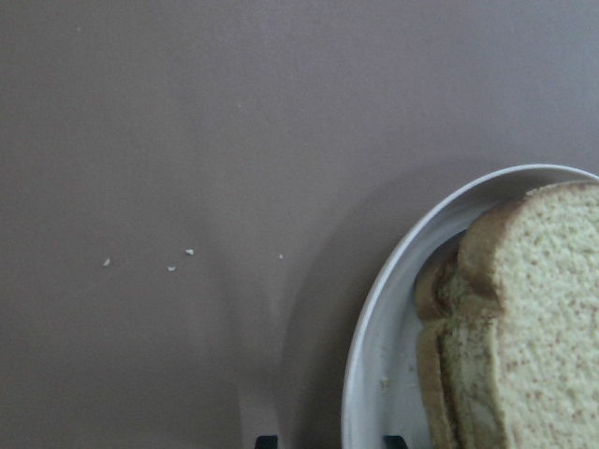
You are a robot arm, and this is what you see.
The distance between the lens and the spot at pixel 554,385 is 5.8 inches.
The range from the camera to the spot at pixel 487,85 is 8.2 inches.
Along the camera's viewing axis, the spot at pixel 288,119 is 6.8 inches out.
